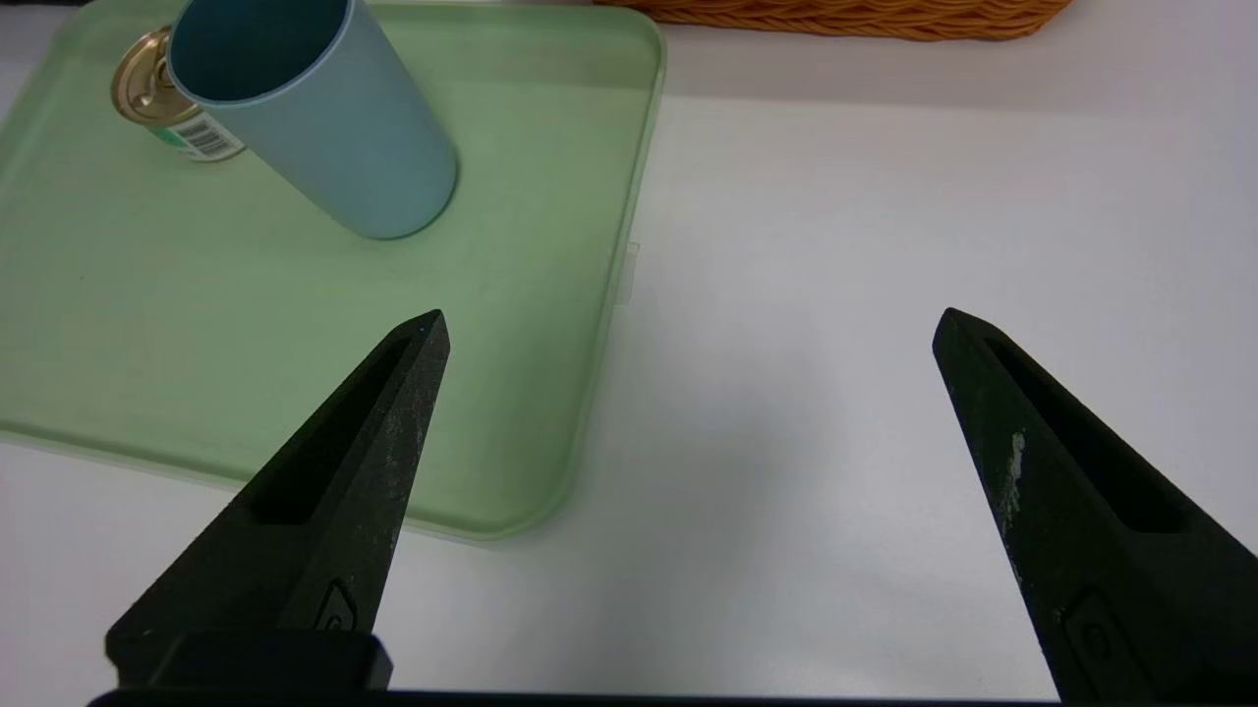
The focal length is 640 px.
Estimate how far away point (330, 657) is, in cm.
5.6
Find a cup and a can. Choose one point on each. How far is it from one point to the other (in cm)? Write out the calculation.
Cup: at (315, 119), depth ~ 22.6 cm
Can: at (162, 108), depth ~ 32.0 cm
Difference in the image plane ~ 13.2 cm
Depth difference = 32.0 - 22.6 = 9.4 cm
Straight-line distance = sqrt(difference in the image plane**2 + depth difference**2) = sqrt(13.2**2 + 9.4**2) = 16.2 cm
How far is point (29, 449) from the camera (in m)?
0.31
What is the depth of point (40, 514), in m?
0.29
